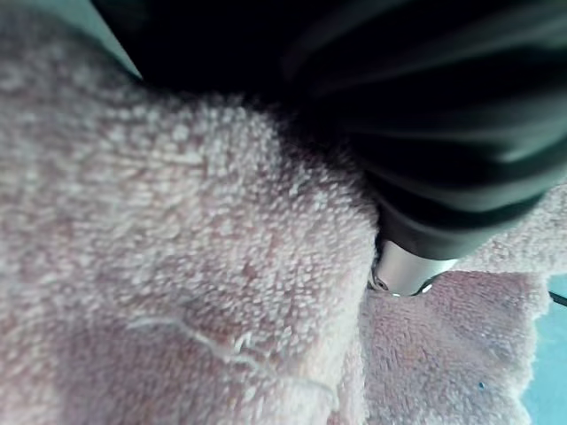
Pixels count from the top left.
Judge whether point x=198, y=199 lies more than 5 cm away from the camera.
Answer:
Yep
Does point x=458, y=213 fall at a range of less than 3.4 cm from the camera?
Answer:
Nope
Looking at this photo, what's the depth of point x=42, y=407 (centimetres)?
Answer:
6.3
